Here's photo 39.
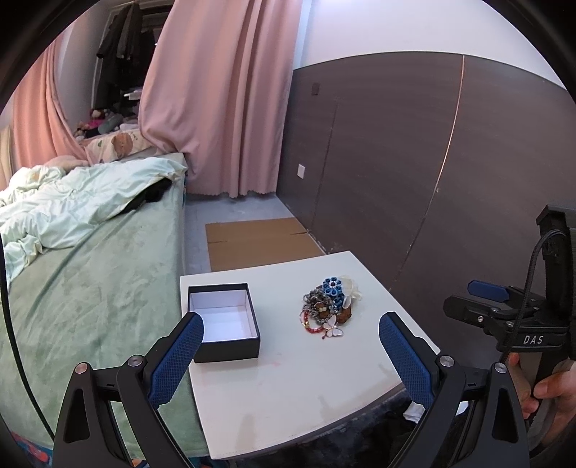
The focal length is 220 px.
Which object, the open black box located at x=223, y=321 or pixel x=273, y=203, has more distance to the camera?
pixel x=273, y=203
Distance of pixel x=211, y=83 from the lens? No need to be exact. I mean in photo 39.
roughly 1.2 m
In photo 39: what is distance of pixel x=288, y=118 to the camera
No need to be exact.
roughly 1.6 m
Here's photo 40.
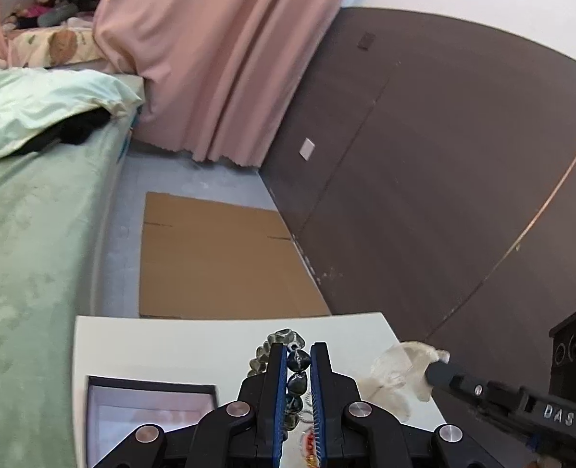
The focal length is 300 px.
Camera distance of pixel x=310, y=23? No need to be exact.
roughly 1.3 m
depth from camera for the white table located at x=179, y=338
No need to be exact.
roughly 0.3 m
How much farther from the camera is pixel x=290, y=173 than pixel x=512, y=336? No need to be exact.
roughly 1.0 m
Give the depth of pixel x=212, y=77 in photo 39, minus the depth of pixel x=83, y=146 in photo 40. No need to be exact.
0.6 m
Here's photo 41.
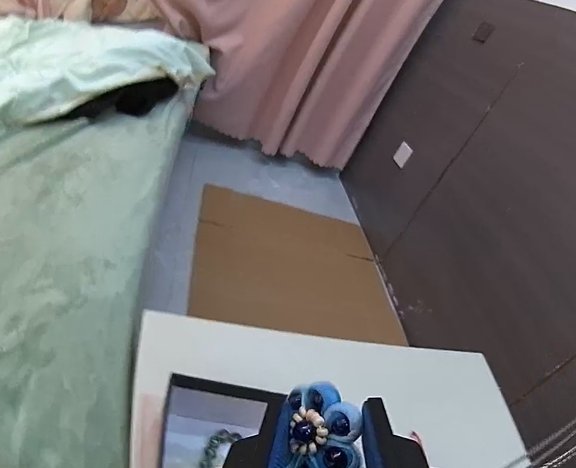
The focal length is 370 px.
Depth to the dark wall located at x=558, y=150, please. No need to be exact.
roughly 0.7 m
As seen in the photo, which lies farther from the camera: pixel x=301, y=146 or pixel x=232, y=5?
pixel x=301, y=146
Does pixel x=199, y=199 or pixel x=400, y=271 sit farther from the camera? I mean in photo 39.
pixel x=199, y=199
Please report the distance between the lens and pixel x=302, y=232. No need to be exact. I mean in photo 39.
roughly 1.5 m
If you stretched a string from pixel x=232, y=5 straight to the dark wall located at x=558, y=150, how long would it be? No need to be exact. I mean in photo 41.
roughly 1.3 m
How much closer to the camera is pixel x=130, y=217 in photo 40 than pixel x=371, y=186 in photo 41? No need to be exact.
0.5 m
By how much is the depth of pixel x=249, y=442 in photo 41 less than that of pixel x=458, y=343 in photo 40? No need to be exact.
0.5 m
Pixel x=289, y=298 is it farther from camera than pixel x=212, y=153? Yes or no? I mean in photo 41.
no
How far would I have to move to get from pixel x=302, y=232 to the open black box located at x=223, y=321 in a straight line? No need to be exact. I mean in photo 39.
roughly 1.2 m
